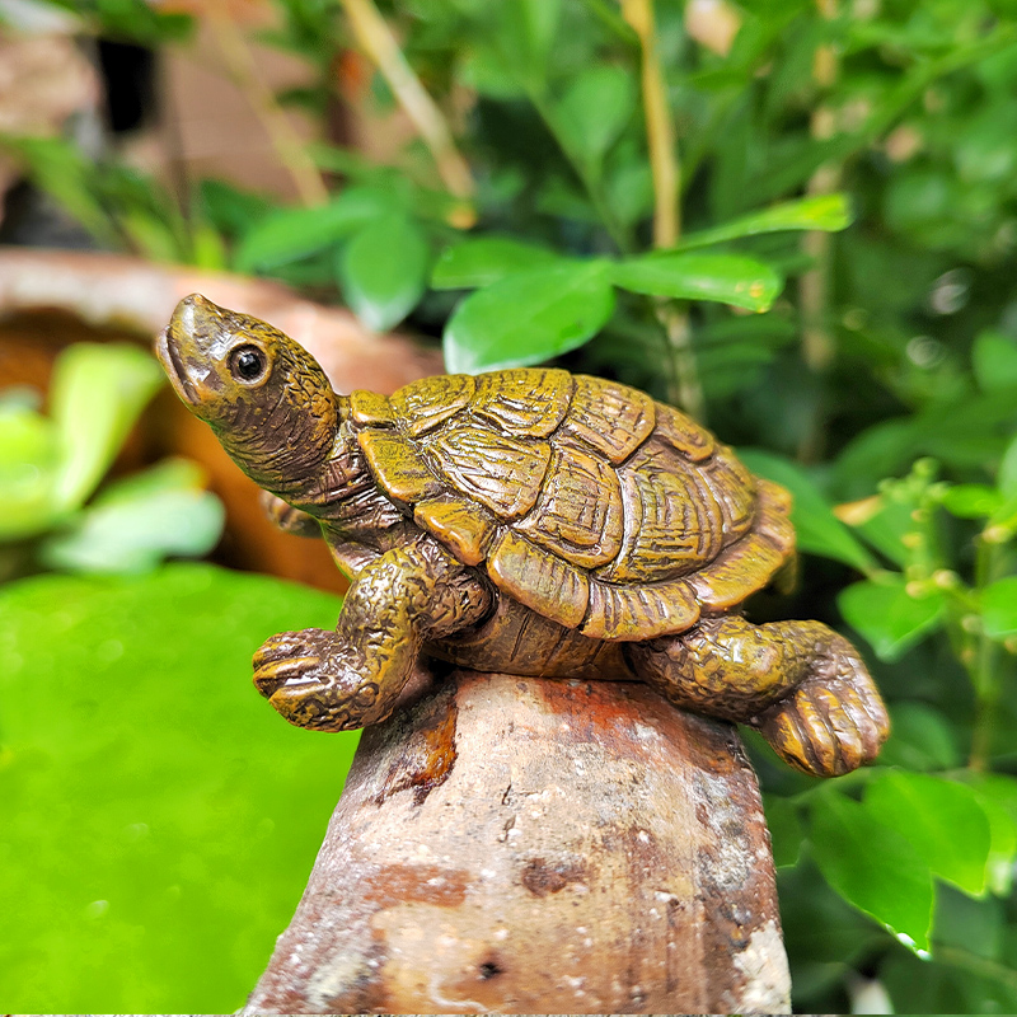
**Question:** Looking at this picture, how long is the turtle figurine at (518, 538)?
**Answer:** about 100 millimetres

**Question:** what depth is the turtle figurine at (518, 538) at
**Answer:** about 133 millimetres

